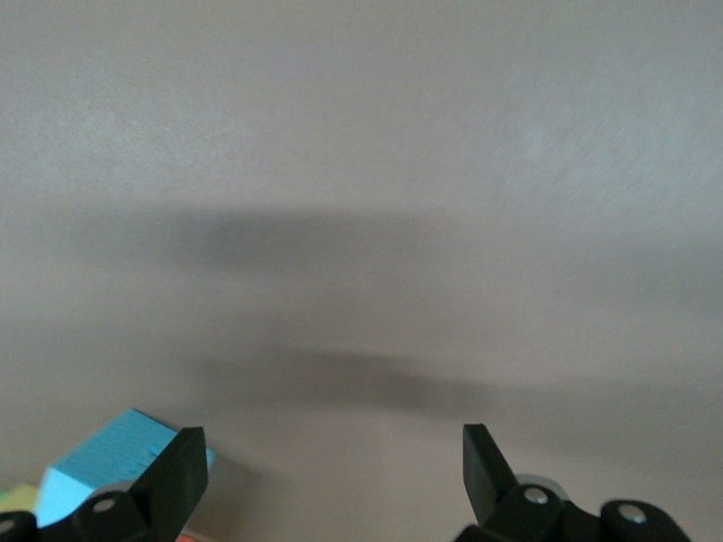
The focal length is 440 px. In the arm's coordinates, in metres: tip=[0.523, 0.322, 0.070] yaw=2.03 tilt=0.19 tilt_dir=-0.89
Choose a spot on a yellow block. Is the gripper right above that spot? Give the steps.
Yellow block: at (20, 497)
Spot straight below the gripper: (367, 363)
Error right in the picture: about -0.225 m
Error up in the picture: about -0.098 m
Picture right, in the arm's axes = (cos(yaw), sin(yaw)) = (cos(2.03), sin(2.03)) = (-0.443, 0.896)
Picture up, in the arm's axes = (-sin(yaw), cos(yaw)) = (-0.896, -0.443)
Move = error right * picture right + error up * picture up = -0.225 * (-0.443, 0.896) + (-0.098) * (-0.896, -0.443) = (0.187, -0.158) m
Goal = tip + move = (0.523, 0.322) + (0.187, -0.158) = (0.710, 0.164) m
Length of the move = sqrt(0.187^2 + (-0.158)^2) = 0.245 m
Lined up (within 0.02 m)? 0.245 >= 0.02, so no
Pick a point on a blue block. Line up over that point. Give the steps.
Blue block: at (121, 451)
Spot straight below the gripper: (367, 363)
Error right in the picture: about -0.124 m
Error up in the picture: about -0.040 m
Picture right, in the arm's axes = (cos(yaw), sin(yaw)) = (cos(2.03), sin(2.03)) = (-0.443, 0.896)
Picture up, in the arm's axes = (-sin(yaw), cos(yaw)) = (-0.896, -0.443)
Move = error right * picture right + error up * picture up = -0.124 * (-0.443, 0.896) + (-0.040) * (-0.896, -0.443) = (0.091, -0.093) m
Goal = tip + move = (0.523, 0.322) + (0.091, -0.093) = (0.614, 0.229) m
Length of the move = sqrt(0.091^2 + (-0.093)^2) = 0.130 m
Already lined up (within 0.02 m)? 0.130 >= 0.02, so no
